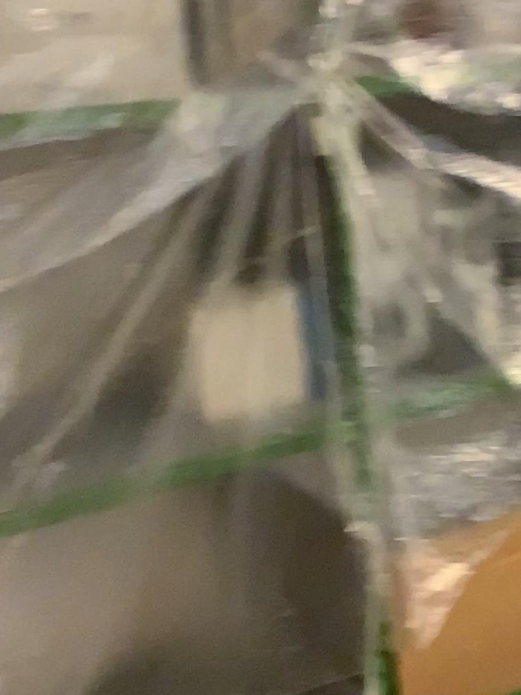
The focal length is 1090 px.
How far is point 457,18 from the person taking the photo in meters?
2.03

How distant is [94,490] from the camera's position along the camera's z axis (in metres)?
1.86

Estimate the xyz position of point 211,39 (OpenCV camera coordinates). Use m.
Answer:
(-0.09, -0.55, 1.94)

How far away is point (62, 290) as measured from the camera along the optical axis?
1831mm

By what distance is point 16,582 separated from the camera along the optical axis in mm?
1799

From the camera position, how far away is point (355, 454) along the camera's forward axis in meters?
2.11

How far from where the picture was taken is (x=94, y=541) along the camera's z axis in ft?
6.06

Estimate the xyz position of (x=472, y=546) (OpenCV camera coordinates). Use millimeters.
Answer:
(450, 422, 2290)

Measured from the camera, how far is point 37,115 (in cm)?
176

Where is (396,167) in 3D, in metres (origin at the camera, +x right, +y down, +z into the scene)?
(0.26, -0.34, 2.03)

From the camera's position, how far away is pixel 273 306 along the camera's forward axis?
209 centimetres

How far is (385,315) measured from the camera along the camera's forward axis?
83.7 inches

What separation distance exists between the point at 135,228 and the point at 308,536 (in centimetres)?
71
